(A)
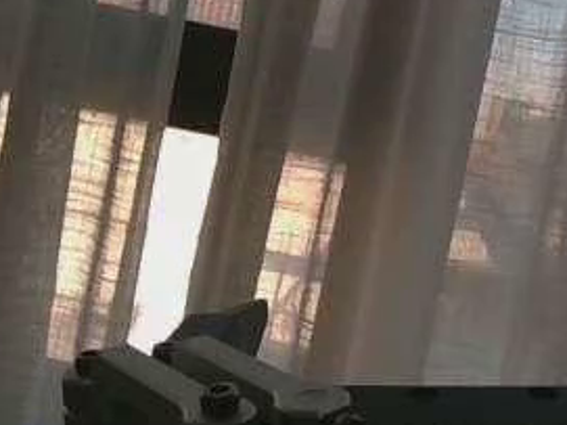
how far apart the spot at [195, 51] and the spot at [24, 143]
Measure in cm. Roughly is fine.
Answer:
Roughly 125 cm in a straight line.
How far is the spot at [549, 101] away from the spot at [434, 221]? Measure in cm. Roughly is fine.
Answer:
Roughly 108 cm in a straight line.
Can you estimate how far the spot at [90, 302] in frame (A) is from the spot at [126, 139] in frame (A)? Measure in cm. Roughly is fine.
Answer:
Roughly 109 cm.
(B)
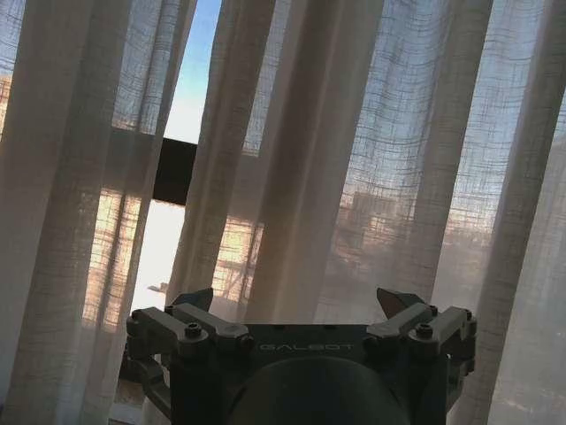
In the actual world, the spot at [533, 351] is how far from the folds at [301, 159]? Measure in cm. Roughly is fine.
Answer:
Approximately 276 cm.
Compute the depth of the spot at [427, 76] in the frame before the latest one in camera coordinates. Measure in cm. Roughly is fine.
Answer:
Roughly 519 cm from the viewpoint.
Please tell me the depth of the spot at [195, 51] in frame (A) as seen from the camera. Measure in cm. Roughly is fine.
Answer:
I'd estimate 575 cm.
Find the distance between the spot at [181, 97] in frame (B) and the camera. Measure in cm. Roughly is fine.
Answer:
Approximately 380 cm.
